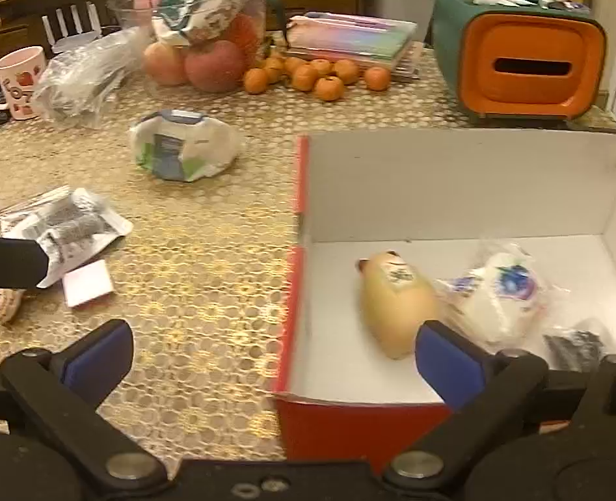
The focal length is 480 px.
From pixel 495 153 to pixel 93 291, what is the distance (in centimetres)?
33.4

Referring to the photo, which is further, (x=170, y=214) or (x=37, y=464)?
(x=170, y=214)

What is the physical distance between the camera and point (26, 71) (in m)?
0.592

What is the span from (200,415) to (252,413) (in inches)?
1.35

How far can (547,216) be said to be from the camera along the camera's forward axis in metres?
0.378

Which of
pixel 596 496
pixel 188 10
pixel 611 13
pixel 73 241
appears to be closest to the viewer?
pixel 596 496

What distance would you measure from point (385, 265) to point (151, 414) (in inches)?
7.37

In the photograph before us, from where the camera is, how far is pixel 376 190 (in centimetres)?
37.0

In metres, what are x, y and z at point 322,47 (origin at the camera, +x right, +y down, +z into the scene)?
(0.022, -0.278, 0.625)

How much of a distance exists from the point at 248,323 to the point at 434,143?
18.9 centimetres

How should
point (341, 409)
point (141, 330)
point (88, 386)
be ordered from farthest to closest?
point (141, 330), point (341, 409), point (88, 386)

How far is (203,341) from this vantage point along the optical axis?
347mm

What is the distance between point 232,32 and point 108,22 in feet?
5.158

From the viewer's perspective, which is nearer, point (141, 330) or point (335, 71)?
point (141, 330)

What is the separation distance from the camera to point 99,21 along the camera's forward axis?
1.790 m

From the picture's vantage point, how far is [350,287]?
373mm

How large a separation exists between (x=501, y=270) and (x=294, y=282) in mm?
154

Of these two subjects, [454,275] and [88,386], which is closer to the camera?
[88,386]

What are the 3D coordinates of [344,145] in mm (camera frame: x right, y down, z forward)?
(26, -75, 342)

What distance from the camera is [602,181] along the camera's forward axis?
34.9 centimetres

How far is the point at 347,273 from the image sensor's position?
0.384 metres

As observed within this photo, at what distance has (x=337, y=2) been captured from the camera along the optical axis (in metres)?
1.550

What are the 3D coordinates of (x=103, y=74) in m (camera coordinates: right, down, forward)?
(-0.283, -0.242, 0.599)
